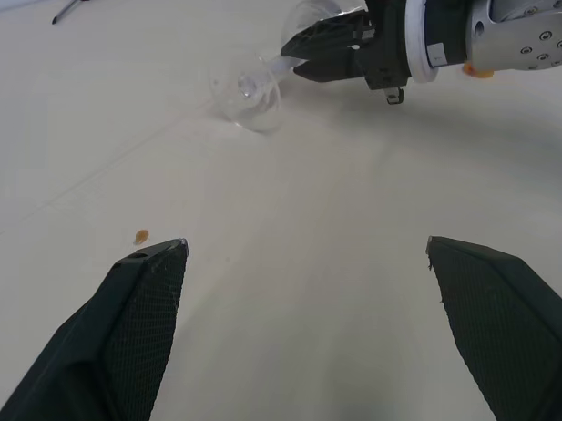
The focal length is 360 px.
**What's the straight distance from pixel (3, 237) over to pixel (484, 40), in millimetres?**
345

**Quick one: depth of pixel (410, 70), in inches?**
9.6

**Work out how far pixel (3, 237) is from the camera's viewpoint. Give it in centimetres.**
24.7

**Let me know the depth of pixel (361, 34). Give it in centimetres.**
24.4

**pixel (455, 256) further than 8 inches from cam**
Nope.

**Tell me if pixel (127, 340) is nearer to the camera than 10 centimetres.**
Yep.

